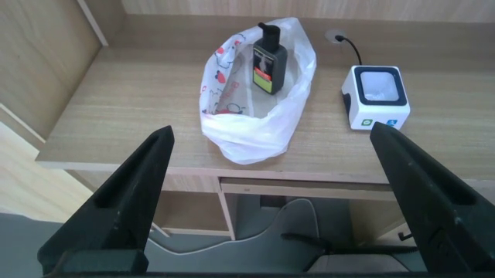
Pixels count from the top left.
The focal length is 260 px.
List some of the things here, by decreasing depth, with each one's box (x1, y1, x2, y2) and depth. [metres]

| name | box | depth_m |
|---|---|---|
| black bottle | [253, 22, 288, 94] | 0.471 |
| white cube device | [342, 66, 410, 130] | 0.467 |
| white plastic bag | [200, 18, 316, 164] | 0.391 |

